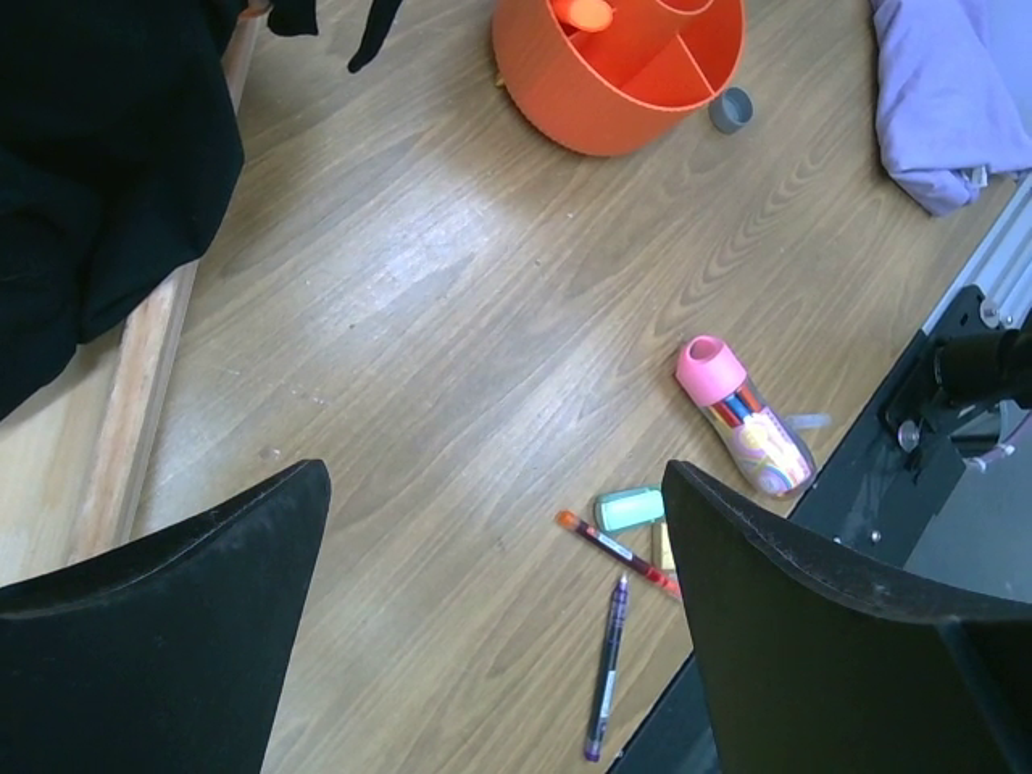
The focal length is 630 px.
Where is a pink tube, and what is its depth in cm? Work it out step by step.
Location: (742, 423)
Edge pixels: (684, 343), (797, 489)
Apparent size = √((797 - 684)² + (489 - 343)²) = 185 px
Actual size ≈ 13.3 cm
Depth = focal length · actual size / apparent size = 630 · 13.3 / 185 = 45.3 cm
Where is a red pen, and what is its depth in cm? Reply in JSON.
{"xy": [613, 549], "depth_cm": 42.7}
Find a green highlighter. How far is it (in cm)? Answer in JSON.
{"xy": [629, 508], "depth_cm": 42.9}
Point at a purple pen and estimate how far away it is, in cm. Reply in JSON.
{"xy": [608, 665], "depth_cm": 41.8}
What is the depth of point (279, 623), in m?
0.122
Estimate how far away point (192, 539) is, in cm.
9.6
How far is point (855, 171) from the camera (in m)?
0.575
